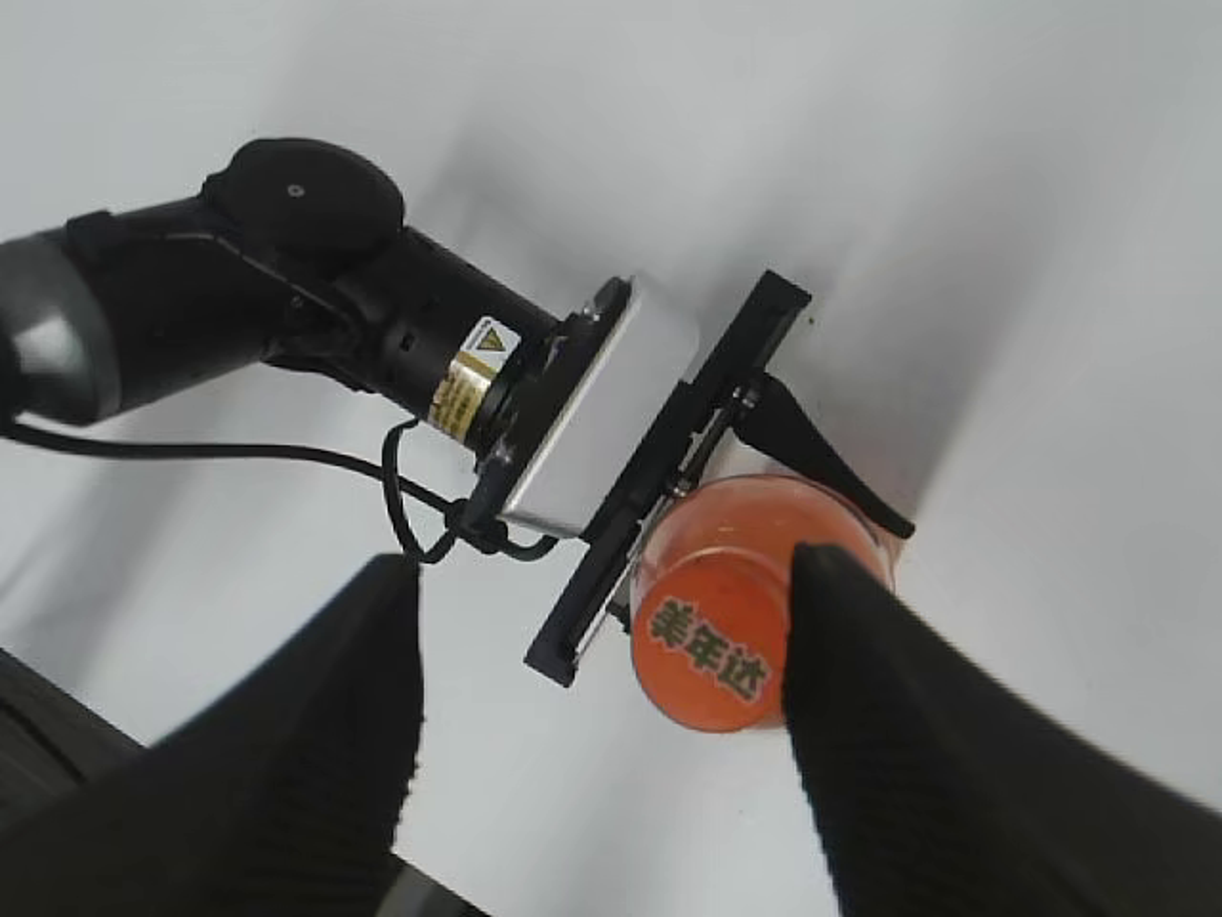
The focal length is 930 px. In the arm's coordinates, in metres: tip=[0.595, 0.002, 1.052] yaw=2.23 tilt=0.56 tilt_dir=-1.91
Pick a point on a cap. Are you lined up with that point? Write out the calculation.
Cap: pixel (716, 640)
Spot straight below the gripper: (721, 557)
Error right in the image ~ -0.001 m
Error up in the image ~ -0.018 m
Image right, in the arm's axes = (cos(yaw), sin(yaw)) = (cos(2.23), sin(2.23)) = (-0.612, 0.790)
Image up, in the arm's axes = (-sin(yaw), cos(yaw)) = (-0.790, -0.612)
Move = error right * image right + error up * image up = -0.001 * (-0.612, 0.790) + (-0.018) * (-0.790, -0.612) = (0.015, 0.010) m
Goal = tip + move = (0.595, 0.002) + (0.015, 0.010) = (0.610, 0.012) m
Length of the move = sqrt(0.015**2 + 0.010**2) = 0.018 m
Lined up (within 0.02 m)? 0.018 < 0.02, so yes
